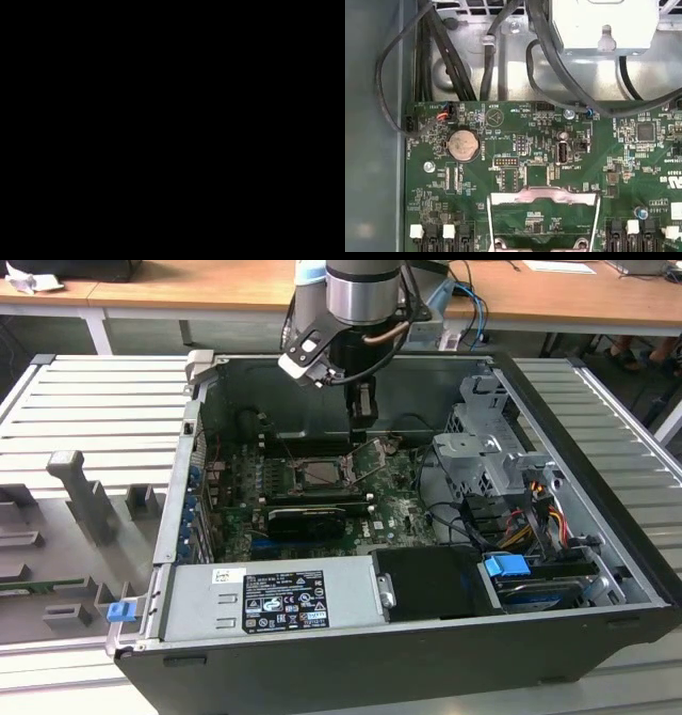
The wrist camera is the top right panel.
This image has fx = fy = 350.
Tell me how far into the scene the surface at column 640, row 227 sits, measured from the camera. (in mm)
Roughly 216 millimetres from the viewpoint.
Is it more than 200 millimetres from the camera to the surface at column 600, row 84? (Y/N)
Y
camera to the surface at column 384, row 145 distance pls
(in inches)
That's 8.3 inches.
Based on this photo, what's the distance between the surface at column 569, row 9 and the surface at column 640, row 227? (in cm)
They're about 14.3 centimetres apart.
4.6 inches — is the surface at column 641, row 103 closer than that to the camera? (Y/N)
N
